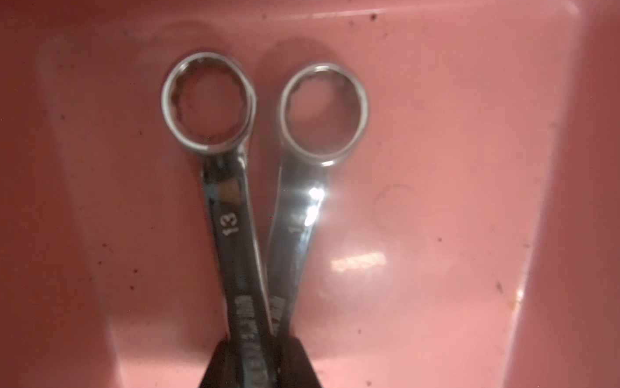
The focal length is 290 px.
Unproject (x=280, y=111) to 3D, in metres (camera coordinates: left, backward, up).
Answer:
(0.008, -0.071, 0.019)

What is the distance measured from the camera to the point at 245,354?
8.6cm

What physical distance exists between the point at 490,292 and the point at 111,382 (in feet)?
0.41

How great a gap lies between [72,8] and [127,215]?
0.05m

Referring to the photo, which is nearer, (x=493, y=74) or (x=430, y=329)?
(x=493, y=74)

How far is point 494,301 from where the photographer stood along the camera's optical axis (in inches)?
4.26

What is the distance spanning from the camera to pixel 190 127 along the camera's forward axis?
7.1 cm

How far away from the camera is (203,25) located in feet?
0.21

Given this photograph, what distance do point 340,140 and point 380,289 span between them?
4.9 centimetres

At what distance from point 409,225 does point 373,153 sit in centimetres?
2.5

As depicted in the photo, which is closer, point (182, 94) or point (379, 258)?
point (182, 94)

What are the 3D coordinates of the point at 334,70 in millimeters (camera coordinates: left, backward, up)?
(-6, -72, 28)

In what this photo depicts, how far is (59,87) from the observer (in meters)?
0.06

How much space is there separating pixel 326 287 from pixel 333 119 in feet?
0.16

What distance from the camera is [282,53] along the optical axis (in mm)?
71

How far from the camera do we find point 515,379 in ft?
0.37

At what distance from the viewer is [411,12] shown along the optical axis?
0.07m

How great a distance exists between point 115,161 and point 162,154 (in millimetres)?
13

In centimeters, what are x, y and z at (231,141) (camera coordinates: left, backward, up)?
(2.0, -7.0, 1.2)

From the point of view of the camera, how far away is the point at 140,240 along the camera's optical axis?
0.08m

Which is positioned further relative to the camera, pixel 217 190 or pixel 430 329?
pixel 430 329
